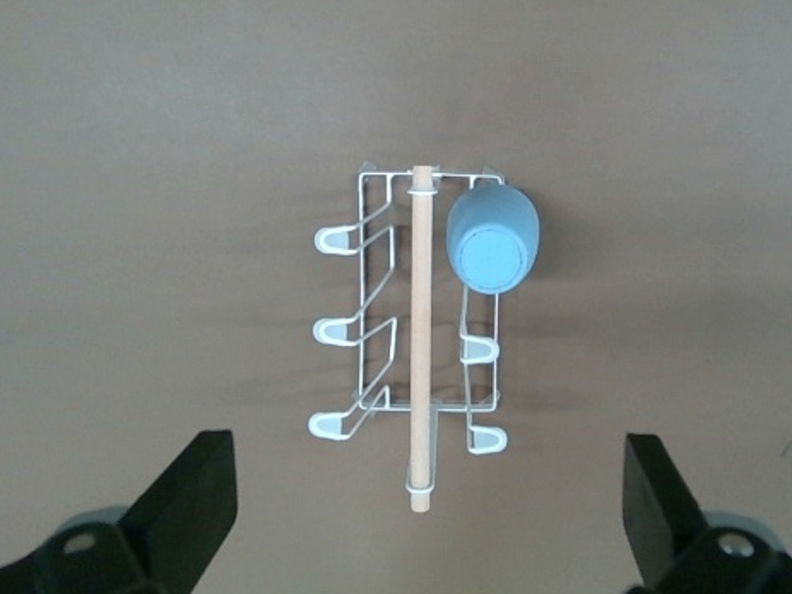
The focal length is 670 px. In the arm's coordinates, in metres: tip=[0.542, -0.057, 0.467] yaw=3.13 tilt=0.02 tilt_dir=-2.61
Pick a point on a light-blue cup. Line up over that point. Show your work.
Light-blue cup: pixel (493, 225)
Going straight down, the gripper lands at: (453, 249)
Error right in the picture: about 0.032 m
Error up in the picture: about 0.036 m
Picture right, in the arm's axes = (cos(yaw), sin(yaw)) = (cos(3.13), sin(3.13)) = (-1.000, 0.012)
Picture up, in the arm's axes = (-sin(yaw), cos(yaw)) = (-0.012, -1.000)
Move = error right * picture right + error up * picture up = 0.032 * (-1.000, 0.012) + 0.036 * (-0.012, -1.000) = (-0.032, -0.036) m
Target = tip + move = (0.542, -0.057) + (-0.032, -0.036) = (0.510, -0.093) m
Distance to move = sqrt((-0.032)^2 + (-0.036)^2) = 0.048 m
Lined up to begin with (within 0.02 m)? 0.048 >= 0.02, so no
